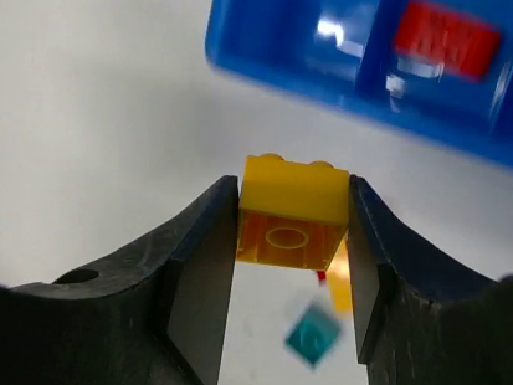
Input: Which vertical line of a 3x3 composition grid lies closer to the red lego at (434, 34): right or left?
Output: right
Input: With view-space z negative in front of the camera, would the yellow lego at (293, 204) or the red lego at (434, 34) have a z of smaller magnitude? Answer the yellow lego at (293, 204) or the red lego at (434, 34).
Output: the yellow lego
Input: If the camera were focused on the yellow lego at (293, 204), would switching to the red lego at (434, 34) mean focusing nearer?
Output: no
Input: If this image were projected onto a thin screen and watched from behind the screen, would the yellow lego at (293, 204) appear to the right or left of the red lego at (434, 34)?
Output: right
